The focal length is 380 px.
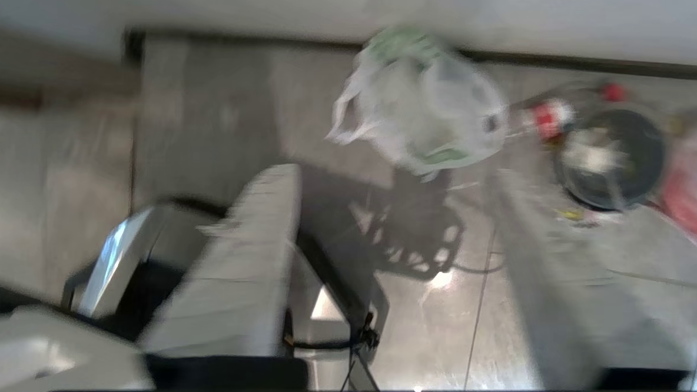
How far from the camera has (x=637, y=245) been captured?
2.188ft

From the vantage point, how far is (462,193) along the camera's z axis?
2.416 ft

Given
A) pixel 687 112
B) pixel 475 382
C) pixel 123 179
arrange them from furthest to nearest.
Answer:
pixel 123 179, pixel 475 382, pixel 687 112

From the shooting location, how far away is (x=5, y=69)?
625 mm

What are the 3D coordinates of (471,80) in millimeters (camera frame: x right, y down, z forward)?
(204, -192, 630)

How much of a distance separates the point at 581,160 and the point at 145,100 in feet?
3.01

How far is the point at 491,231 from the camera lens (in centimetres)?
73.2

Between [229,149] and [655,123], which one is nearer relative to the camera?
[655,123]

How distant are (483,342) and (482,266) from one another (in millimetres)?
153

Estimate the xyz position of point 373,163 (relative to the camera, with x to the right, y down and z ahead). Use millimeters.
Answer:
(51, -65, 777)

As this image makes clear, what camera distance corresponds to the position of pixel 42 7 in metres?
0.60

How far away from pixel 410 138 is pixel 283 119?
0.33 m

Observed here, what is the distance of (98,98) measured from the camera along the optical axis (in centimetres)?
78.9

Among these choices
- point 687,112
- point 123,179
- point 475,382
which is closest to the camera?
point 687,112

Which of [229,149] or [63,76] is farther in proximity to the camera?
[229,149]

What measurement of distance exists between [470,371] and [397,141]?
0.50 meters

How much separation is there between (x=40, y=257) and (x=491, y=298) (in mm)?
1064

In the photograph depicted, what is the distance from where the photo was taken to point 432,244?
75.8 cm

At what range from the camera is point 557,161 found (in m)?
0.69

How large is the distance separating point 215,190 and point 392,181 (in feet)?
1.31

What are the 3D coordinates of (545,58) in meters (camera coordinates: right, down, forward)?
(0.358, -0.250, 0.680)

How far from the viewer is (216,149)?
861mm

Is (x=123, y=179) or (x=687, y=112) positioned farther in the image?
(x=123, y=179)
